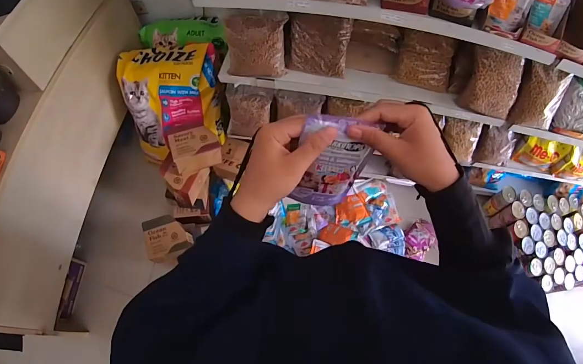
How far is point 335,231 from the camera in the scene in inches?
51.04

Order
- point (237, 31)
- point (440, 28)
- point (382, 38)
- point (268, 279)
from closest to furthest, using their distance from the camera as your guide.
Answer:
point (268, 279)
point (440, 28)
point (237, 31)
point (382, 38)

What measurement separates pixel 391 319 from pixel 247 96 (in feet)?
2.924

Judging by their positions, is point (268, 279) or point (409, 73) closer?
point (268, 279)

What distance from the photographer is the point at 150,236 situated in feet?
3.814

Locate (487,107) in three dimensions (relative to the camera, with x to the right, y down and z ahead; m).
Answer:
(0.536, -0.196, 0.805)

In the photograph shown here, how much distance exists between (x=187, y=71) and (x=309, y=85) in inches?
18.34

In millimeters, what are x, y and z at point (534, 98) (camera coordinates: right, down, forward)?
(651, -210, 719)

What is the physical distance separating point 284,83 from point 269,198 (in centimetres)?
64.4

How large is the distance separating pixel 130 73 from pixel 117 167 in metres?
0.495

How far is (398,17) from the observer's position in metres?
0.625

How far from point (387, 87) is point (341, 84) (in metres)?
0.128

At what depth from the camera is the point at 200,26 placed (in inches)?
45.98

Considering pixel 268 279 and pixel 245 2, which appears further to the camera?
pixel 245 2

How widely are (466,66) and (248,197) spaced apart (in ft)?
2.462

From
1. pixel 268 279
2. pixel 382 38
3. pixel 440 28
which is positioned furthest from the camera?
pixel 382 38

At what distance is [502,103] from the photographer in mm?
776

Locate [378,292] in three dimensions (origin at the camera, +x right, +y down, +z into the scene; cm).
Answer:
(8.0, 10.1, 29.3)

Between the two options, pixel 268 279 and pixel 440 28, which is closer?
pixel 268 279

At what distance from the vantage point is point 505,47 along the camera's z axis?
60.6 centimetres

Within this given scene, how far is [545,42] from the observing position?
1.794 feet

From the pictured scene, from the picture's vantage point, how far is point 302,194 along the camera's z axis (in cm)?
42.2

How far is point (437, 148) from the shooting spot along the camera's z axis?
32.4cm
